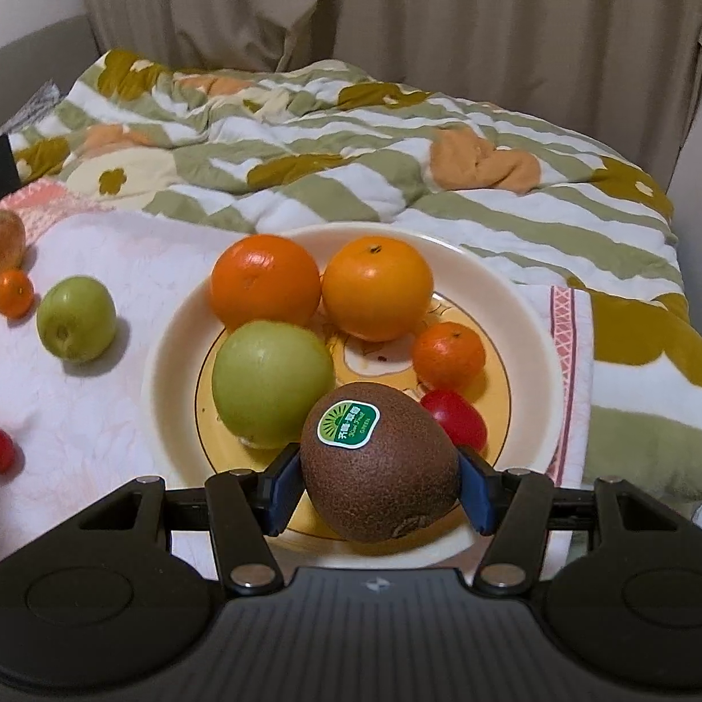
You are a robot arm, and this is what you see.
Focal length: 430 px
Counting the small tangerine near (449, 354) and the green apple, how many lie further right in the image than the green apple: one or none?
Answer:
one
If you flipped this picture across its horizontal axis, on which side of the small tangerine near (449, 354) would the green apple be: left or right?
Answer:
left
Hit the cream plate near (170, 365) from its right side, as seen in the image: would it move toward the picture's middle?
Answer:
no
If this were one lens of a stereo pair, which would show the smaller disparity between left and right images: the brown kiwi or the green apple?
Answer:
the green apple
